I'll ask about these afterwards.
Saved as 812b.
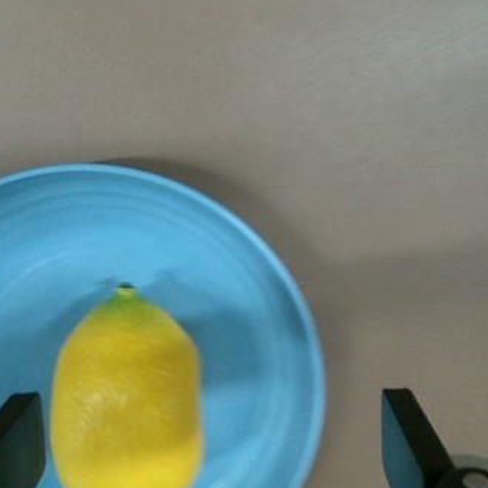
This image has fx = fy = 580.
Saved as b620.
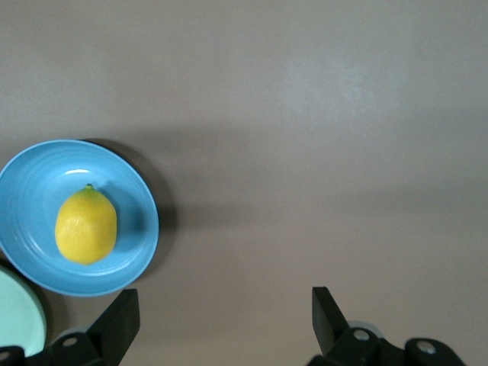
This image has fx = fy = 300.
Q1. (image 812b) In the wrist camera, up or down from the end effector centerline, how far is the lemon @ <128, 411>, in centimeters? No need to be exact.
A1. down 3

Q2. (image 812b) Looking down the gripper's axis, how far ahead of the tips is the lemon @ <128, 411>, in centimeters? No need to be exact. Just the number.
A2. 4

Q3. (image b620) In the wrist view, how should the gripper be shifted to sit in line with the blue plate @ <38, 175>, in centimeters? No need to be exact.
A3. left 24, then up 5

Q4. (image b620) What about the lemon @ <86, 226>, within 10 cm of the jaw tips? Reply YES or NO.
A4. NO

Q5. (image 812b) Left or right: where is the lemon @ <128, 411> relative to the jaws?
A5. left

